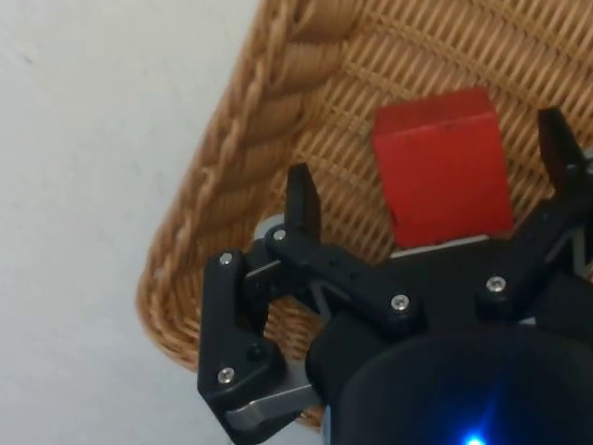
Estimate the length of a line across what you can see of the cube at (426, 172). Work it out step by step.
Real size ≈ 4.9 cm
Endpoints: (382, 182), (504, 157)
Apparent size = sqrt((504 - 382)^2 + (182 - 157)^2) = 125 px
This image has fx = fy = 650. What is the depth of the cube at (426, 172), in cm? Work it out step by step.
Distance = focal length * real size / apparent size = 650 * 4.9 / 125 = 25.5 cm
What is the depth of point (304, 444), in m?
0.406
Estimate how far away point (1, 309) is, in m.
0.385
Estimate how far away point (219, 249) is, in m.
0.318
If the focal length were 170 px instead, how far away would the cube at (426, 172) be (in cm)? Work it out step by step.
Distance = focal length * real size / apparent size = 170 * 4.9 / 125 = 6.7 cm
